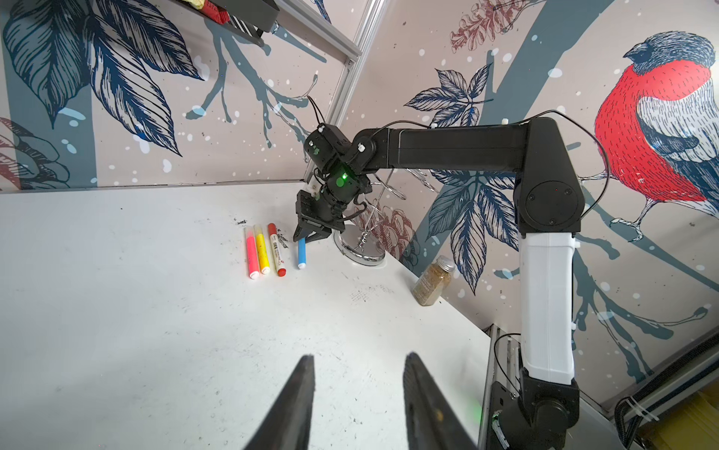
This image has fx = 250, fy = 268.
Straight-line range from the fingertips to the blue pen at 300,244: 443 millimetres.
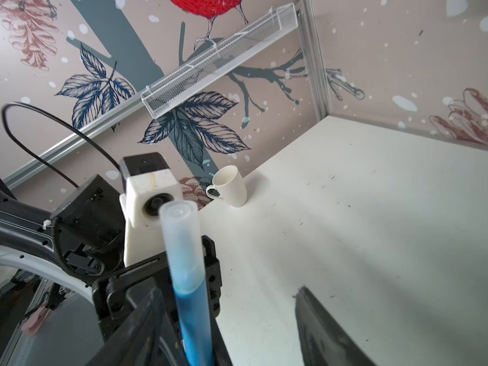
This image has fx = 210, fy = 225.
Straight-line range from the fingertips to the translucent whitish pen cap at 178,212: 47 millimetres.
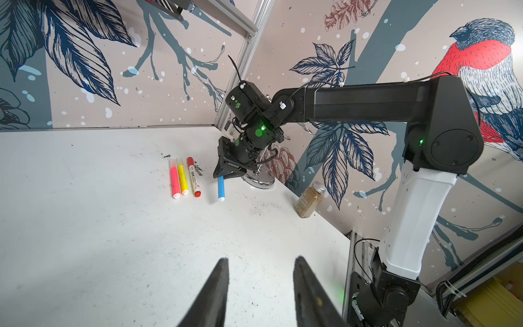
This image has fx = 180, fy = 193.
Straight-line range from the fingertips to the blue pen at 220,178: 388 millimetres.
